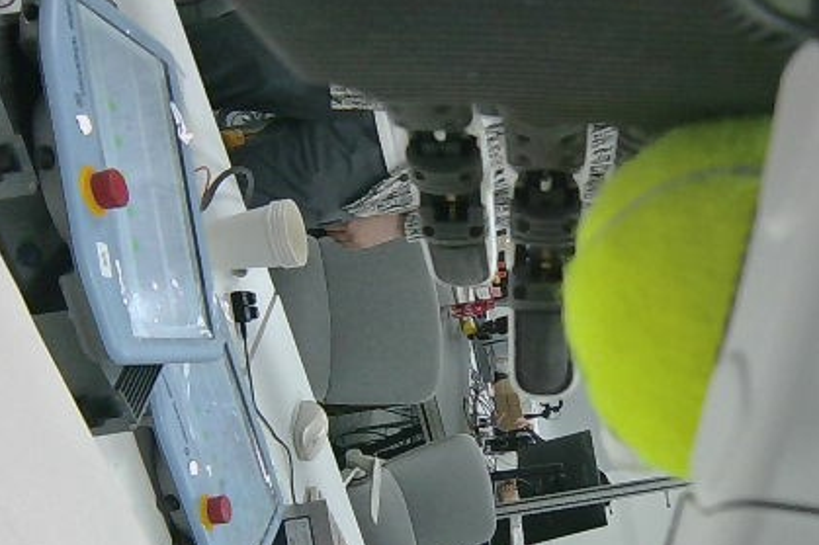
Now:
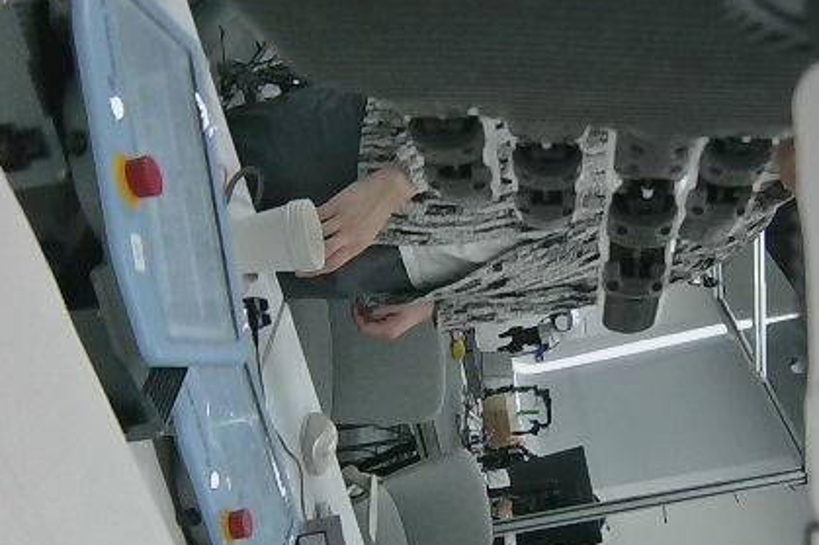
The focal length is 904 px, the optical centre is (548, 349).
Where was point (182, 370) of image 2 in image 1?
[156, 367]
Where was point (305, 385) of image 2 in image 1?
[297, 374]
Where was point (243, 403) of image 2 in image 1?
[226, 394]
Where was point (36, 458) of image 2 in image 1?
[0, 454]
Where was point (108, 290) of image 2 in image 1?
[76, 294]
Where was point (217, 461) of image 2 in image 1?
[197, 451]
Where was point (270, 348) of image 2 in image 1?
[259, 339]
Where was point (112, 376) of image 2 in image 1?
[83, 373]
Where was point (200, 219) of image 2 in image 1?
[174, 224]
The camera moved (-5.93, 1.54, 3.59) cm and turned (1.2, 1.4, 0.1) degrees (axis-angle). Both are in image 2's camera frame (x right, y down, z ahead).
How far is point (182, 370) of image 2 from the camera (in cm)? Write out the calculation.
Same point in image 1: (156, 367)
Lens distortion: small
With the camera's turn undone = (156, 367) rotated by (-1.2, -1.4, -0.1) degrees = (129, 387)
Disparity in x = 129 - 182 = -53 px
Pixels from centre = 129 - 548 = -419 px
Depth = (focal length · move right - pixels from centre · move ahead) / disparity = (904 · (-5.93) - (-419) · 3.59) / (-53) = (-5360.72 - (-1504.21)) / (-53) = -3856.51 / (-53) = 72.8 cm
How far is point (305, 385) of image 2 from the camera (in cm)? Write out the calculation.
Same point in image 1: (297, 374)
Lens distortion: small
With the camera's turn undone = (297, 374) rotated by (-1.2, -1.4, -0.1) degrees = (273, 394)
Disparity in x = 273 - 305 = -32 px
Pixels from centre = 273 - 548 = -275 px
Depth = (focal length · move right - pixels from centre · move ahead) / disparity = (904 · (-5.93) - (-275) · 3.59) / (-32) = (-5360.72 - (-987.25)) / (-32) = -4373.47 / (-32) = 136.7 cm
